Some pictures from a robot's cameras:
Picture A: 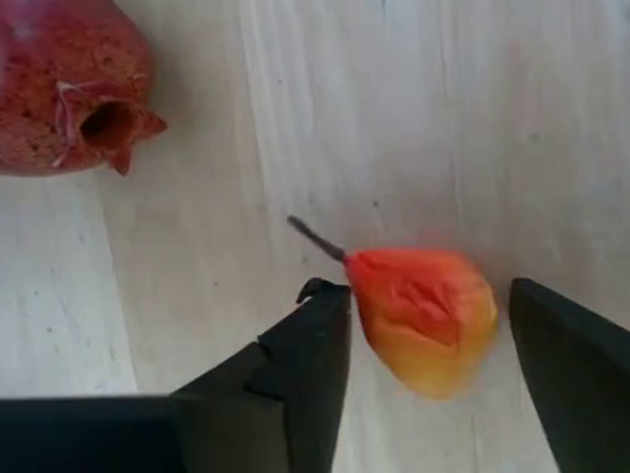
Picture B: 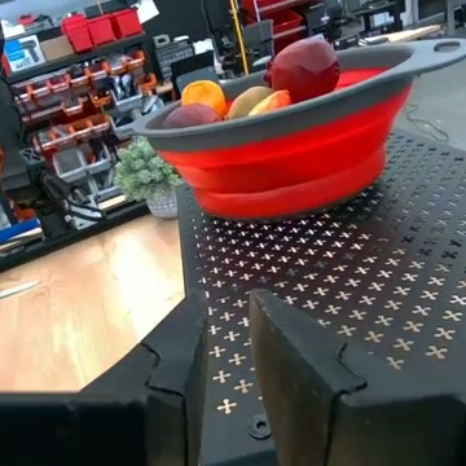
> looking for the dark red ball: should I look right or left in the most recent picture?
right
